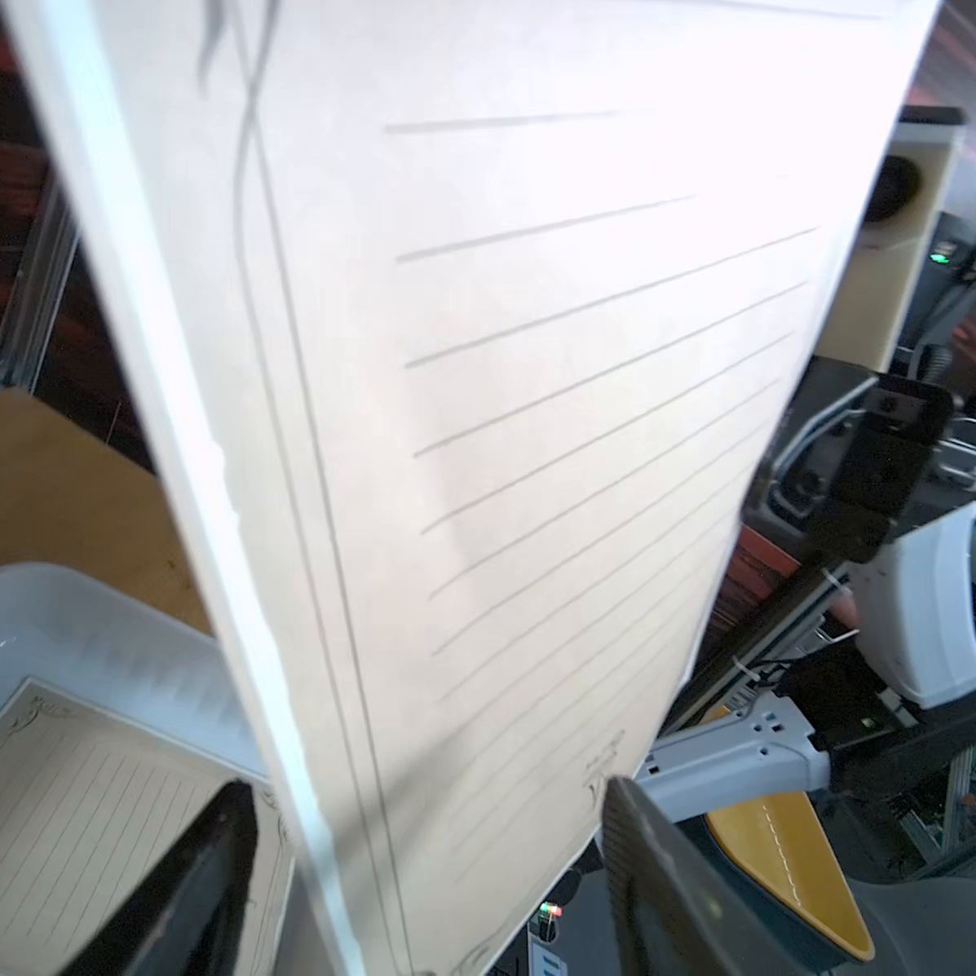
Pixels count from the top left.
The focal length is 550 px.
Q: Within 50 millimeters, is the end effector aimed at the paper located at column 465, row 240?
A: Nope
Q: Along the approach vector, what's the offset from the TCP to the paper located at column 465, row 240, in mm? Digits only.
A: 7
